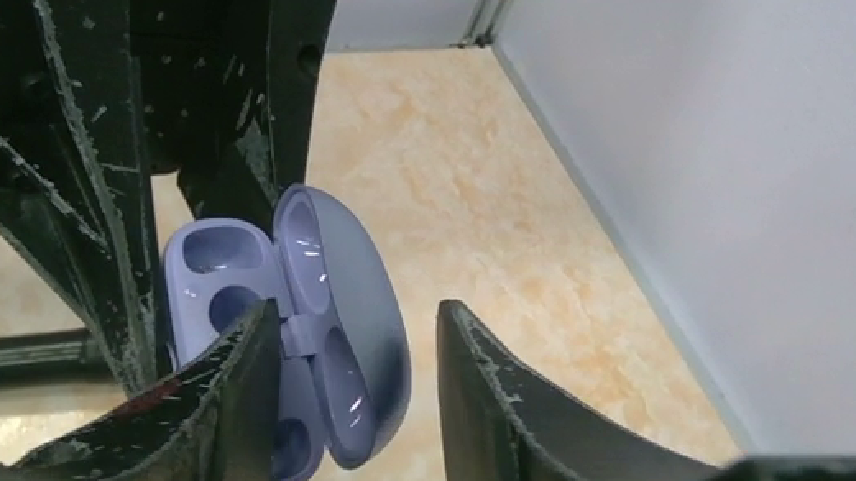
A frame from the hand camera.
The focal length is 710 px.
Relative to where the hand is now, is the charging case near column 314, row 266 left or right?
Left.
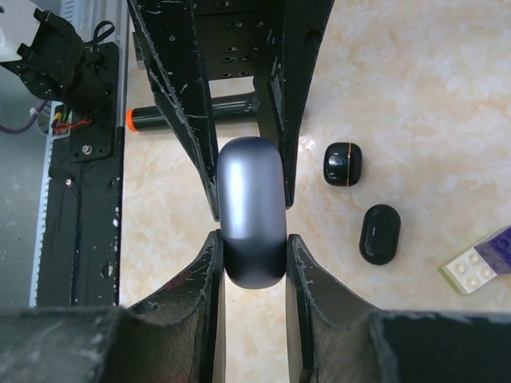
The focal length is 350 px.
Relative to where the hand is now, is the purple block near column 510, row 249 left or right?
Right.
